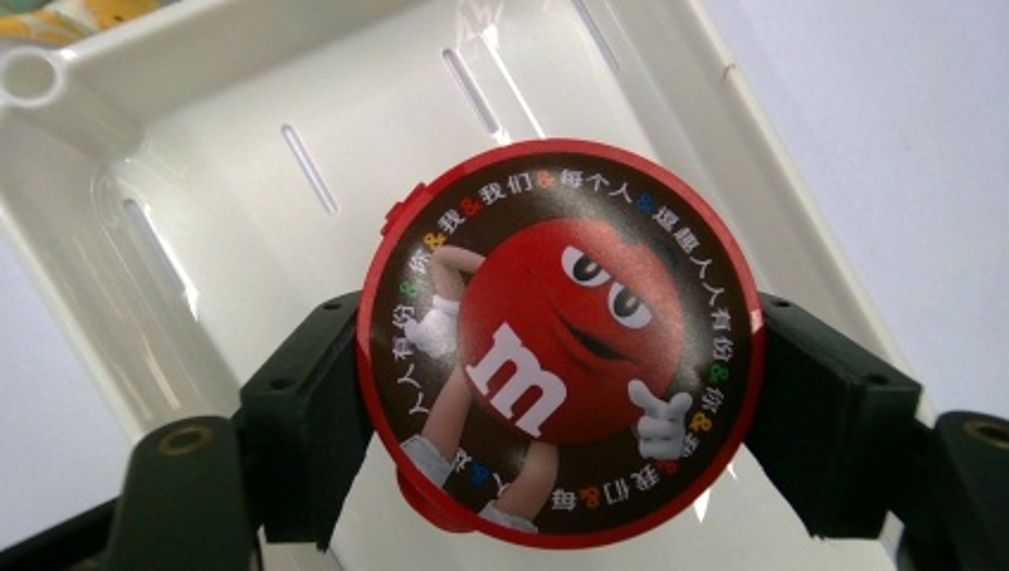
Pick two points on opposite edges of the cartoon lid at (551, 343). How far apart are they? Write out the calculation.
Actual size ≈ 6.3 cm
Opposite edges: (360, 343), (762, 343)
Size in the image = 762 - 360 = 402 px
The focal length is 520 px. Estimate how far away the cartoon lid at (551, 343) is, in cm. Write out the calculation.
Distance = focal length * actual size / size in the image = 520 * 6.3 / 402 = 8.1 cm
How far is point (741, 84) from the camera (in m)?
0.166
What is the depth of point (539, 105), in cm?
19.4
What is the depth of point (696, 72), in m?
0.179
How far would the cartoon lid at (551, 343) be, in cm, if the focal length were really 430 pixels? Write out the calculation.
Distance = focal length * actual size / size in the image = 430 * 6.3 / 402 = 6.7 cm
